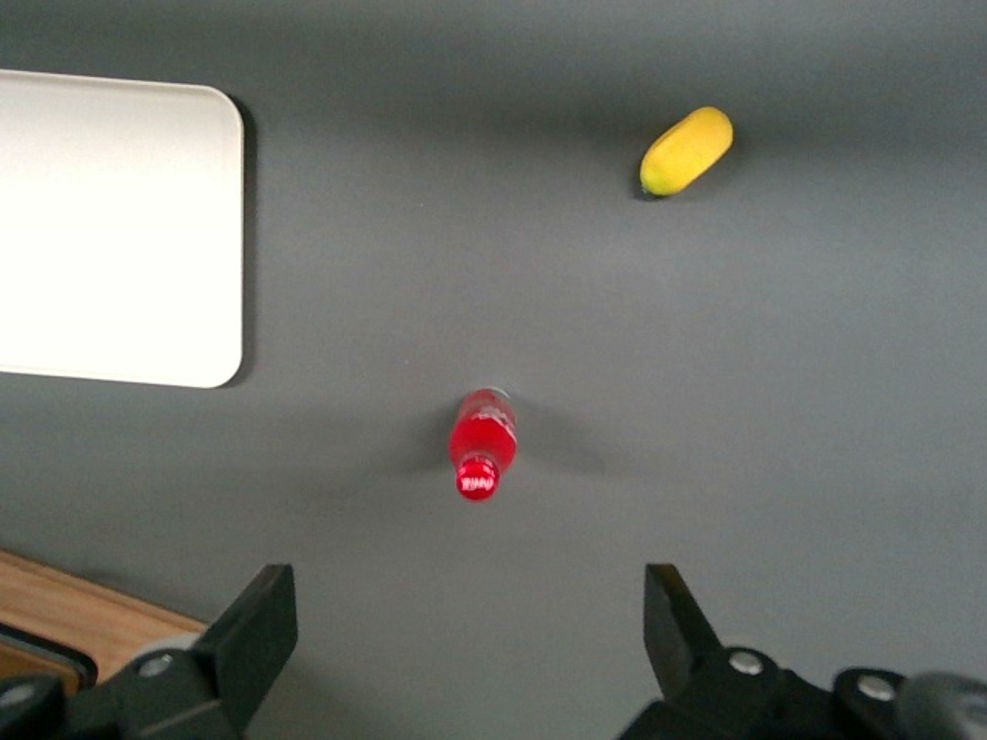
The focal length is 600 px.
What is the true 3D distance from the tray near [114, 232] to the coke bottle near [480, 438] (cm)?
Around 39.7 centimetres
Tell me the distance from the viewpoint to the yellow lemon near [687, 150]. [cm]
Around 48.0 centimetres
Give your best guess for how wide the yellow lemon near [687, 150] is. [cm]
Around 4.7 centimetres
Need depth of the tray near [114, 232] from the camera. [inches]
Around 21.2 inches
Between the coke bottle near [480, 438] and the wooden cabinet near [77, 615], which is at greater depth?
The wooden cabinet
